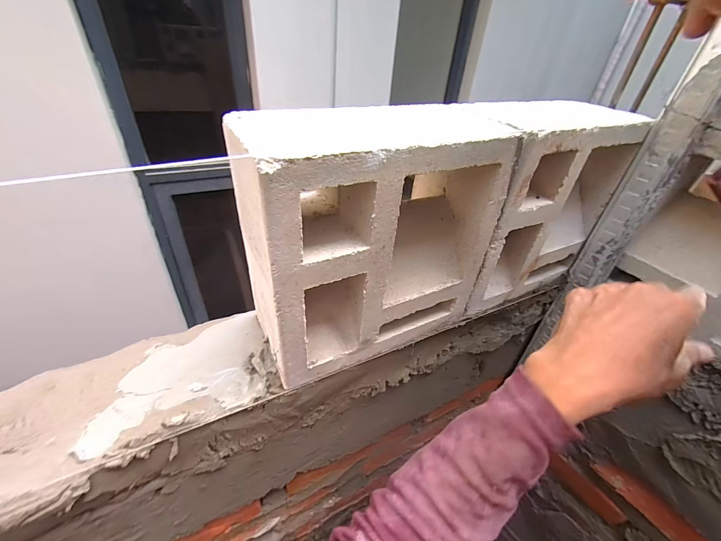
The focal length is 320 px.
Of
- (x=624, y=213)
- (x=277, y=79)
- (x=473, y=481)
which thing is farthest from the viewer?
(x=277, y=79)

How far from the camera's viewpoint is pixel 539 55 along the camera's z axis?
1.645 metres

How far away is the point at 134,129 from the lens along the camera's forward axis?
1228 millimetres

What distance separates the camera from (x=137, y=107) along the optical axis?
2003 mm

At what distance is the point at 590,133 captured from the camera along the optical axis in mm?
274

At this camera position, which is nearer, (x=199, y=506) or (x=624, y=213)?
(x=199, y=506)

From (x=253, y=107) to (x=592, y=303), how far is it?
1.410m

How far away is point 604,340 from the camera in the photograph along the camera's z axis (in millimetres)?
217

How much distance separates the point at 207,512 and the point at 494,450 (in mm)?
292

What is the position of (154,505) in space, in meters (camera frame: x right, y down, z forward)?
(-0.177, 0.202, 0.277)

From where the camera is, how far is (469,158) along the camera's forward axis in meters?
0.224

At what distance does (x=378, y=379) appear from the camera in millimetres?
341

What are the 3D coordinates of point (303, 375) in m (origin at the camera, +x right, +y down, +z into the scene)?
(-0.049, 0.090, 0.276)

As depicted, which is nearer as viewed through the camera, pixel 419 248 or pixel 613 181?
pixel 419 248

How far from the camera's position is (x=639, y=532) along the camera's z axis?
0.447 meters

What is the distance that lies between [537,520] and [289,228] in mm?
731

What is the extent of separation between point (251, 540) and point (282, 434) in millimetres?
242

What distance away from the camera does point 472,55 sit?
1.579 m

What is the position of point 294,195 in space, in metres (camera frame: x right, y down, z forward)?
(-0.036, -0.041, 0.176)

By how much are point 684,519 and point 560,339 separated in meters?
0.388

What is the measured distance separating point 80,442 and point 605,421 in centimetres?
58.2

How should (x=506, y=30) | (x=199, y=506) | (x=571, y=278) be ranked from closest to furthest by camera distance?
1. (x=199, y=506)
2. (x=571, y=278)
3. (x=506, y=30)
